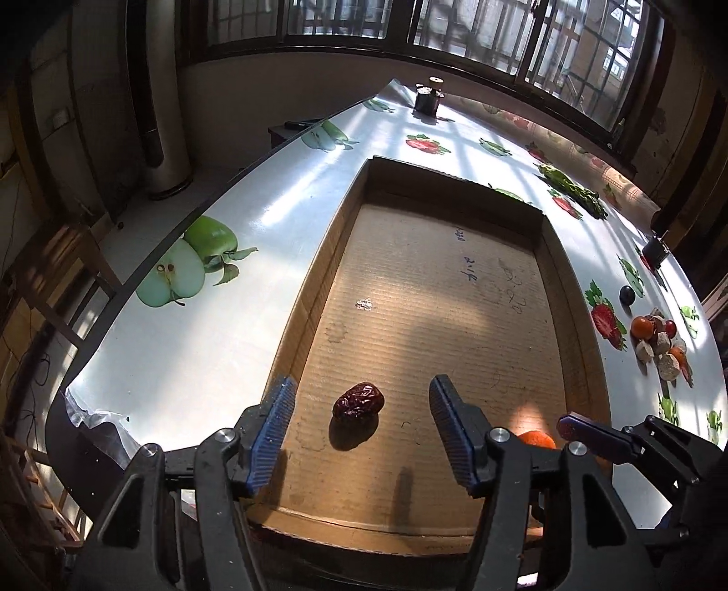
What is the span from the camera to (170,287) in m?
0.163

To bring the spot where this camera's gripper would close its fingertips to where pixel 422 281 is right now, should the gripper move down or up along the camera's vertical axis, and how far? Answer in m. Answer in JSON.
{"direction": "up", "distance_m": 0.053}

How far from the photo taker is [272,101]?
1.151 metres

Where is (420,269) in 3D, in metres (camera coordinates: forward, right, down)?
(0.214, 0.045, -0.028)

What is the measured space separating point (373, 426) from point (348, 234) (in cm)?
14.9

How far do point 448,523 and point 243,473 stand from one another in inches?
4.63

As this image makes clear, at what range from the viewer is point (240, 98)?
1.147 m

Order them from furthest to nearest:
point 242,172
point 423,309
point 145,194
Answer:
1. point 145,194
2. point 242,172
3. point 423,309

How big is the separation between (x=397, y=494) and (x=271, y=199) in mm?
252

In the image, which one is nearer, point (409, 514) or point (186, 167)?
point (409, 514)

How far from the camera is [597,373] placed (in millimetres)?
143

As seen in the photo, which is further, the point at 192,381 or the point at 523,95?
the point at 523,95

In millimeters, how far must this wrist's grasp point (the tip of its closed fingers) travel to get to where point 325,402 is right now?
32

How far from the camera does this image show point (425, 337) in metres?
0.179

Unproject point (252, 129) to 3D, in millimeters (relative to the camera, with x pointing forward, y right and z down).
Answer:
(1308, -643, -1033)

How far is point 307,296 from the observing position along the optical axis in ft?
0.498

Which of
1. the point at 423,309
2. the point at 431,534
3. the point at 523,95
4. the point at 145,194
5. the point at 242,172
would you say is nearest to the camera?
the point at 431,534

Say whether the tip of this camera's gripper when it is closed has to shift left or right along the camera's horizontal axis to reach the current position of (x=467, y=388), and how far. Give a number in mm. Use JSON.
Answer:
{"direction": "right", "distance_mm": 65}

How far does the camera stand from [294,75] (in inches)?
40.04

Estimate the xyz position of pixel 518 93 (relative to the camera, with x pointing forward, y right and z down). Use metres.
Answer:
(0.828, 0.698, -0.952)

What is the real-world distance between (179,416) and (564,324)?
288 millimetres

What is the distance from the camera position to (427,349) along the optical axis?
17.4cm

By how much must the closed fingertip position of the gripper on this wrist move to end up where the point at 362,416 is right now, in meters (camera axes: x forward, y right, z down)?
(0.003, 0.000, 0.021)

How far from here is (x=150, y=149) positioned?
1.105 m

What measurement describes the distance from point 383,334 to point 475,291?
3.43 inches

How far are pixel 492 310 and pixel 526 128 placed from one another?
645 mm

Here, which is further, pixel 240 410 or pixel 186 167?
pixel 186 167
